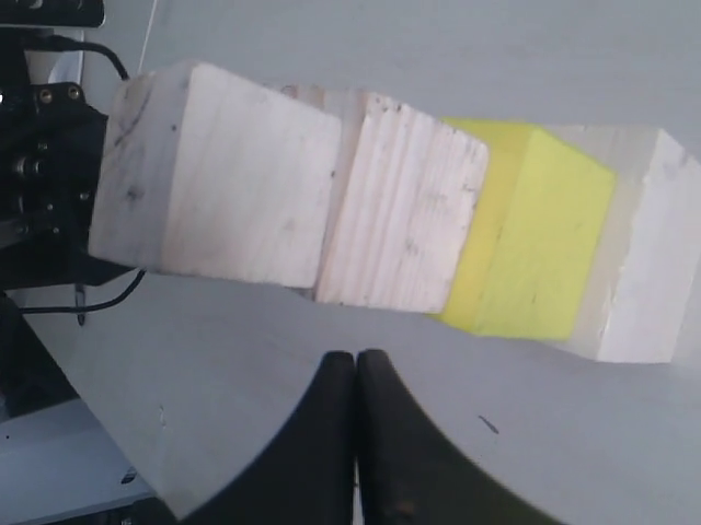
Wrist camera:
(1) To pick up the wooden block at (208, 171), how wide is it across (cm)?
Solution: ~5.1cm
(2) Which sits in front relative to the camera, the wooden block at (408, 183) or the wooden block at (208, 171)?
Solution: The wooden block at (208, 171)
